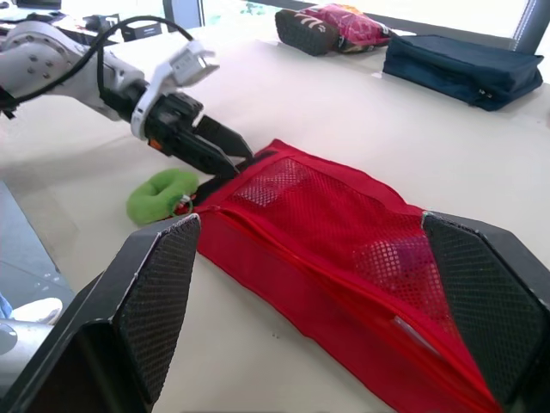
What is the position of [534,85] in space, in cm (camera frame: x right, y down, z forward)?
(39.8, -18.8, 51.6)

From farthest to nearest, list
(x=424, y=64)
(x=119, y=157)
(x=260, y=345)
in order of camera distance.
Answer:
(x=424, y=64) → (x=119, y=157) → (x=260, y=345)

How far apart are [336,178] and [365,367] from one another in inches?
7.37

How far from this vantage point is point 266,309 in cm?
24.5

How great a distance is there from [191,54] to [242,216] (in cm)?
16.0

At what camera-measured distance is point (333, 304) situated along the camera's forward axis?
0.776 feet

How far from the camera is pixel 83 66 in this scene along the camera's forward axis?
1.083ft

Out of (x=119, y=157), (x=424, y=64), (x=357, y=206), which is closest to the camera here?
(x=357, y=206)

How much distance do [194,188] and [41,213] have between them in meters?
0.156

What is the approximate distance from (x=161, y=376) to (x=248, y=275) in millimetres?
192

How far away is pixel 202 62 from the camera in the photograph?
314 mm

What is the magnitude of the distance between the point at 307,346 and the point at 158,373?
0.556 ft

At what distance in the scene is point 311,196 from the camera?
0.324 meters

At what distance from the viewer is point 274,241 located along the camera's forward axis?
0.276 metres

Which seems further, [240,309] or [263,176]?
[263,176]

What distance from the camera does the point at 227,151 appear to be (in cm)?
38.1

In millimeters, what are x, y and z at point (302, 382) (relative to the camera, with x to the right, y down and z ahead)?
(15, 107, 205)

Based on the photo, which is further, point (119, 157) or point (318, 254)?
point (119, 157)

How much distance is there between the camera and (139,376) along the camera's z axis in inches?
2.48

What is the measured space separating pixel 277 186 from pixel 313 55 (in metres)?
0.439

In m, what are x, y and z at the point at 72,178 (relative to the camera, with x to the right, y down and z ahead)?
(-0.229, -0.032, 0.373)

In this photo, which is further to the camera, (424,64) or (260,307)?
(424,64)

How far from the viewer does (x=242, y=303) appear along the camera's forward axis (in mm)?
250
